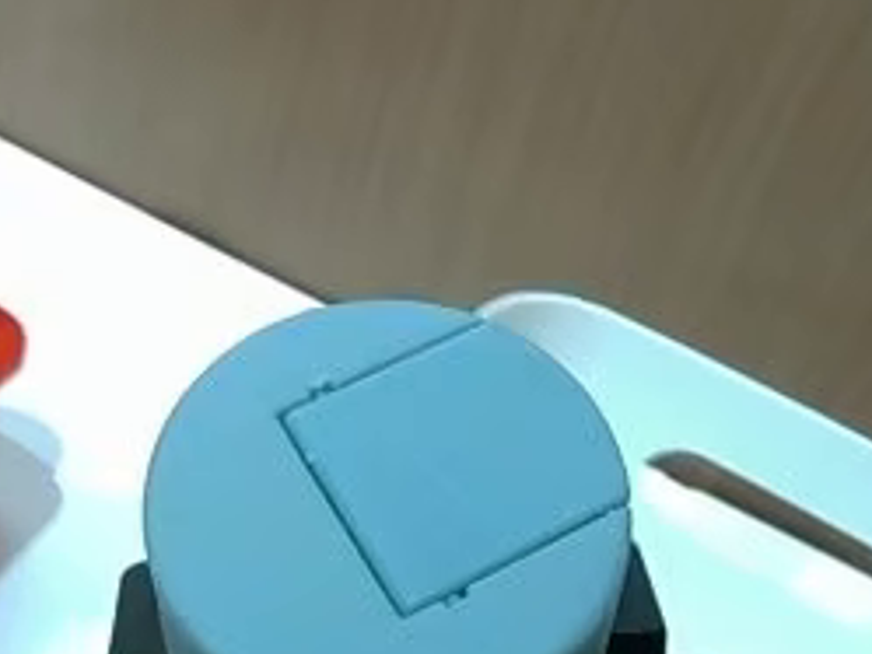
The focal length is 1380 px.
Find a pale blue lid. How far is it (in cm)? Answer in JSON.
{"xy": [383, 484], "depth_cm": 13.2}
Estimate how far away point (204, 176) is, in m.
0.56
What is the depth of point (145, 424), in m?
0.48
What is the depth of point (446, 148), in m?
0.51
